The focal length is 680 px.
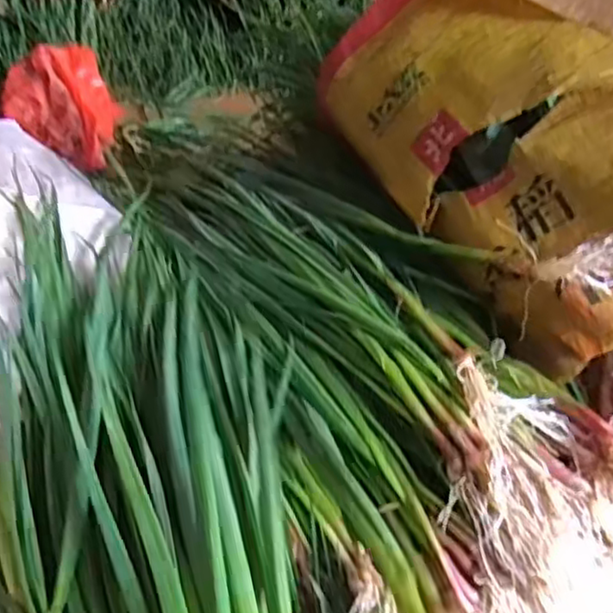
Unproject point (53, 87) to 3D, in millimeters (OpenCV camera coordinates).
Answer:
(-580, -503, 1563)

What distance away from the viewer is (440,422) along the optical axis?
1.686 feet

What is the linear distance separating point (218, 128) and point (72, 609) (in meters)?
1.539

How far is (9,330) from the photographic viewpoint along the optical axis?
0.552 meters

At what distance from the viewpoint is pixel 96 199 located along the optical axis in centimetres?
77.2

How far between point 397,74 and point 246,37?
4.279ft

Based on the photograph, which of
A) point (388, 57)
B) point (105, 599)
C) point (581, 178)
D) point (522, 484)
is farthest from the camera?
point (388, 57)

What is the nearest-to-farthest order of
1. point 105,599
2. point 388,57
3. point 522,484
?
point 105,599, point 522,484, point 388,57

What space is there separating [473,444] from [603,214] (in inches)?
8.57

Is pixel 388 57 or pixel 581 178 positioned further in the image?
pixel 388 57

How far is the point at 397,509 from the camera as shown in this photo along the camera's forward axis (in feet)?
1.798

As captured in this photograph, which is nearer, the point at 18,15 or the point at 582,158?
the point at 582,158

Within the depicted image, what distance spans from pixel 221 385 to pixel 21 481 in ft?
0.573

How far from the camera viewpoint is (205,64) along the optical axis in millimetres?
1917

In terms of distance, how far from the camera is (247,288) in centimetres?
64.8

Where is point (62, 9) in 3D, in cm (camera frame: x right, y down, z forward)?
(-62.8, -76.5, 175.2)

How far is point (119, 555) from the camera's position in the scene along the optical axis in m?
0.391

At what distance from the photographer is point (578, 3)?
636 mm

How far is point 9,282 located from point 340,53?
17.32 inches

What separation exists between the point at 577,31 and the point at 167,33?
1443 millimetres

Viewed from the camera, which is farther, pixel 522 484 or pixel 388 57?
pixel 388 57

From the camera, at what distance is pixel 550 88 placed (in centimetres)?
59.4

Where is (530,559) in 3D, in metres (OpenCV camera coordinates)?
(0.156, 0.176, 0.472)
